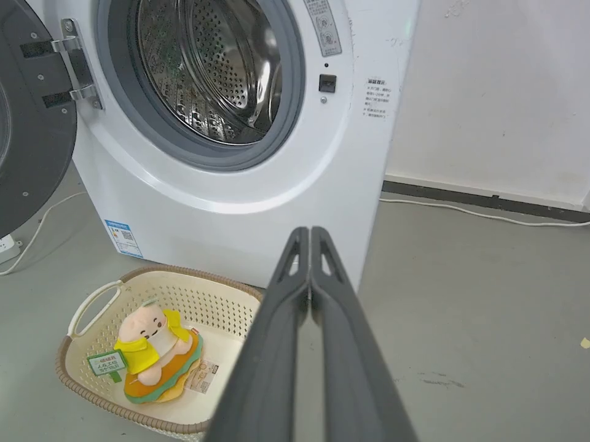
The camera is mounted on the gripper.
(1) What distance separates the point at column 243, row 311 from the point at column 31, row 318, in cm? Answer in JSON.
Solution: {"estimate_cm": 49.7}
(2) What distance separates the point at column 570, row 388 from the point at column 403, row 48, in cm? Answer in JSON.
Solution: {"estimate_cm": 68.1}
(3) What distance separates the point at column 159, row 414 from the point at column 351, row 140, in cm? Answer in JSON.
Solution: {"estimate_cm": 53.7}
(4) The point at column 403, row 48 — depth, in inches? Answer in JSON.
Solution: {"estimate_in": 13.1}
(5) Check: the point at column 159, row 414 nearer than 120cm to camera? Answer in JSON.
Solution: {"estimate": true}
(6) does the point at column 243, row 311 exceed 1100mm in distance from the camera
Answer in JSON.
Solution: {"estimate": false}
